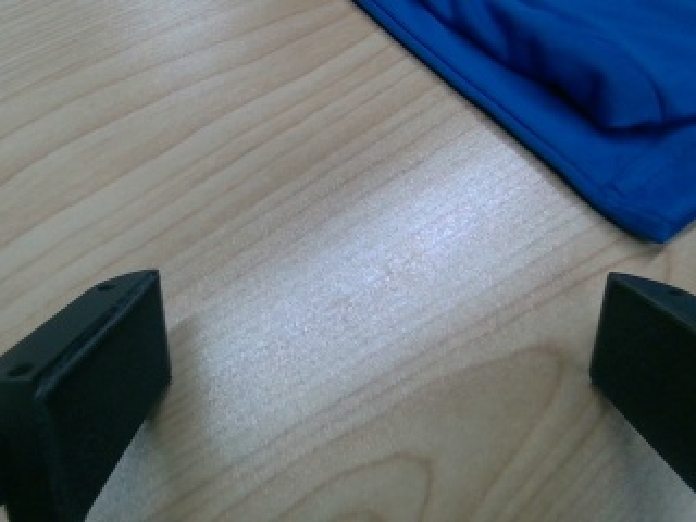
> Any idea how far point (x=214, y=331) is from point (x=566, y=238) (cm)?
8.6
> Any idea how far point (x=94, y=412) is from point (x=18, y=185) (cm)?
8.5
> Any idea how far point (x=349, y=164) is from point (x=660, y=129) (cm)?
8.5
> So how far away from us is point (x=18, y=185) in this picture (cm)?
11.9
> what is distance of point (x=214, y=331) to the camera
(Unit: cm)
10.3
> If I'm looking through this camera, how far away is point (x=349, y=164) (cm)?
12.4
